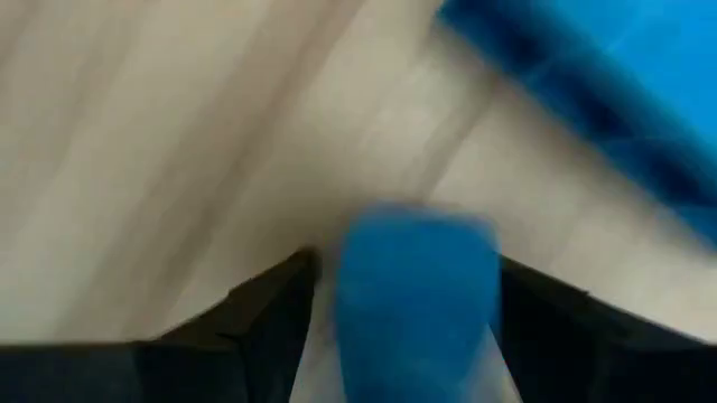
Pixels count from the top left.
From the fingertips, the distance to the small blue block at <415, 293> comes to 2.1 cm.
